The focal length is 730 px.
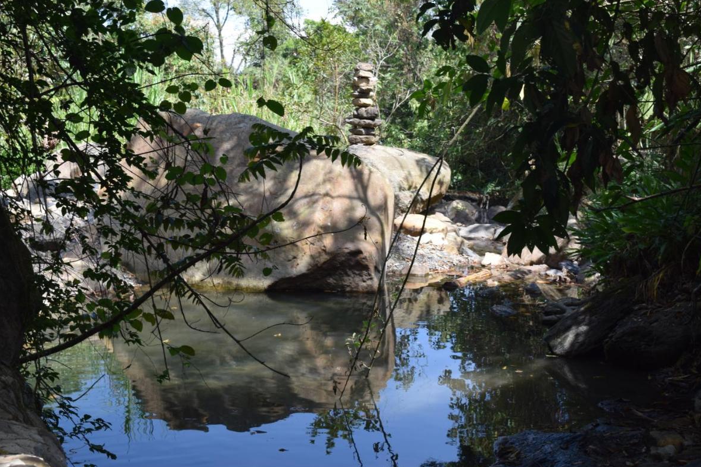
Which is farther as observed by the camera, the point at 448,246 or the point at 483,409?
the point at 448,246

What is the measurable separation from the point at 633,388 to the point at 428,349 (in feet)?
6.34

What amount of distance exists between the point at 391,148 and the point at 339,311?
7294mm

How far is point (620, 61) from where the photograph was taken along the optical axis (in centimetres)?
1179

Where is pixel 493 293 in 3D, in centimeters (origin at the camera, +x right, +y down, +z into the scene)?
(189, 80, 976)

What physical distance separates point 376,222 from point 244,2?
10.1 metres

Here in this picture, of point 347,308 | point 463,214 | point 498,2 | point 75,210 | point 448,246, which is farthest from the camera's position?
point 463,214

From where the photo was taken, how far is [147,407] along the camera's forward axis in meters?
4.89

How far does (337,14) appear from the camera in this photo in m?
20.5

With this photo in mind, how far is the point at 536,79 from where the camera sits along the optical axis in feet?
5.95

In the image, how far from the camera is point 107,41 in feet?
9.61

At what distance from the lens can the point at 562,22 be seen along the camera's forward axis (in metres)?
1.61

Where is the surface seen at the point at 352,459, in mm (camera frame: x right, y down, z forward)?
(12, 1281, 4158)

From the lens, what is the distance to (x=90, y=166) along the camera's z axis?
3.04 m

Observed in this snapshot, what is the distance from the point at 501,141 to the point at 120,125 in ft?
47.5

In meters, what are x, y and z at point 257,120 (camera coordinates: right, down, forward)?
(-1.33, -1.61, 10.48)

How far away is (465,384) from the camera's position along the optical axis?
5.67m

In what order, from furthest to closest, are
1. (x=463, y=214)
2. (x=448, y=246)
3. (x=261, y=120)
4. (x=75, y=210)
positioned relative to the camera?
1. (x=463, y=214)
2. (x=448, y=246)
3. (x=261, y=120)
4. (x=75, y=210)

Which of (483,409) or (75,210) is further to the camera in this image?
(483,409)

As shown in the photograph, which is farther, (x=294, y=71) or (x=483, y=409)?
(x=294, y=71)

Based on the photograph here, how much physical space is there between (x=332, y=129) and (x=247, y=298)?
8.63 metres

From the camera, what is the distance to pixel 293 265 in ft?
30.1

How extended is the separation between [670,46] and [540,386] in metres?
3.91
